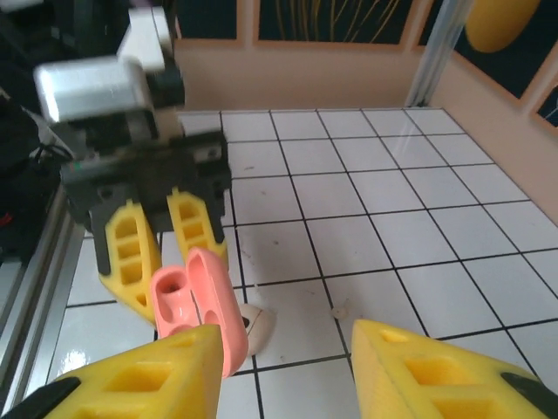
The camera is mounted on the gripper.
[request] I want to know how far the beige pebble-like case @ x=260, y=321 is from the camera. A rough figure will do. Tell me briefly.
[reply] 37 cm from the camera.
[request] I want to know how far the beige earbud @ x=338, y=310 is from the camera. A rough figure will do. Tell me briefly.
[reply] 40 cm from the camera.
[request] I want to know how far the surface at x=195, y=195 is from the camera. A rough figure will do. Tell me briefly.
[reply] 19 cm from the camera.
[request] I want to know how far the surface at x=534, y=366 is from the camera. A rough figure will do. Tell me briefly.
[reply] 38 cm from the camera.
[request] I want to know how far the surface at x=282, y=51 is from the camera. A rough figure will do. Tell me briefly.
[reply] 70 cm from the camera.
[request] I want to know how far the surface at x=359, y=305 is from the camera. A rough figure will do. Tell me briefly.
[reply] 41 cm from the camera.
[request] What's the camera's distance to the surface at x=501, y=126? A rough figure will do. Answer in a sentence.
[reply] It's roughly 63 cm from the lens.
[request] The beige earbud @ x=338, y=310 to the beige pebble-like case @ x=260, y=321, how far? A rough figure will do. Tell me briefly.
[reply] Roughly 9 cm in a straight line.
